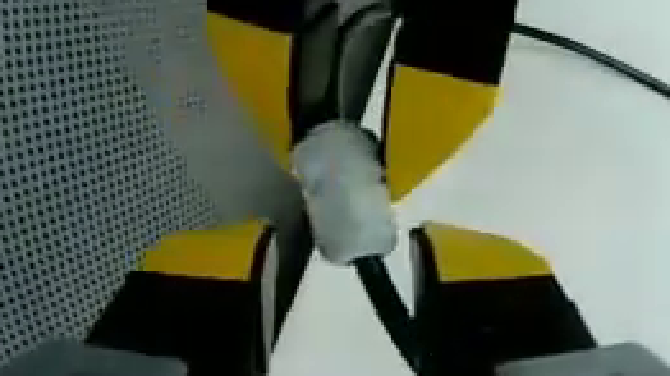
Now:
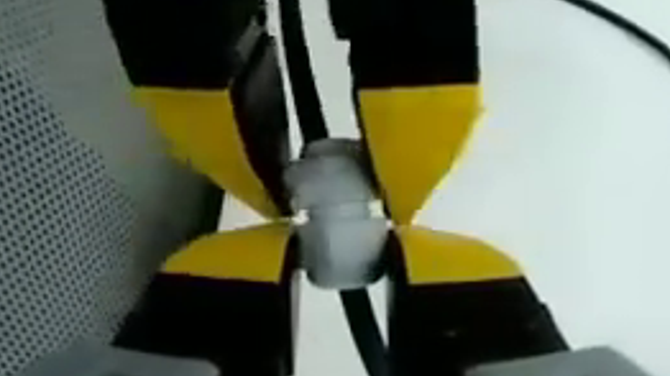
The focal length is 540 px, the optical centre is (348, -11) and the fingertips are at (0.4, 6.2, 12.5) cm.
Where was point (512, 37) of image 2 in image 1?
[592, 114]
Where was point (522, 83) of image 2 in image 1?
[594, 153]
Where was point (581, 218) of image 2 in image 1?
[632, 287]
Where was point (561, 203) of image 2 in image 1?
[615, 270]
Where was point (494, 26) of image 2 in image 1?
[580, 104]
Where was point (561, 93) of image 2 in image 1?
[630, 168]
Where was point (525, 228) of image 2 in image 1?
[576, 274]
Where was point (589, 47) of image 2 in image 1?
[664, 131]
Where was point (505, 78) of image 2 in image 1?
[581, 152]
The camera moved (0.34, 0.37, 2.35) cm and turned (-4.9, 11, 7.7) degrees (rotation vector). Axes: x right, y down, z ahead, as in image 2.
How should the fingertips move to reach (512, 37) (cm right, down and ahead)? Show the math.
Same point in image 1: (592, 114)
Lens distortion: too large to triangulate
Depth ≈ 29.3 cm
Right of the camera ≈ 9.2 cm
Down from the camera ≈ 2.7 cm
Offset = (right, down, depth) - fingertips = (9.2, 2.7, 29.3) - (0.4, 6.2, 12.5) = (8.8, -3.5, 16.8) cm
Between the fingers? no
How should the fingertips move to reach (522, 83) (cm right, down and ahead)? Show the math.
Same point in image 1: (594, 153)
Lens distortion: too large to triangulate
Depth ≈ 27.6 cm
Right of the camera ≈ 9.3 cm
Down from the camera ≈ 5.0 cm
Offset = (right, down, depth) - fingertips = (9.3, 5.0, 27.6) - (0.4, 6.2, 12.5) = (8.9, -1.2, 15.1) cm
Between the fingers? no
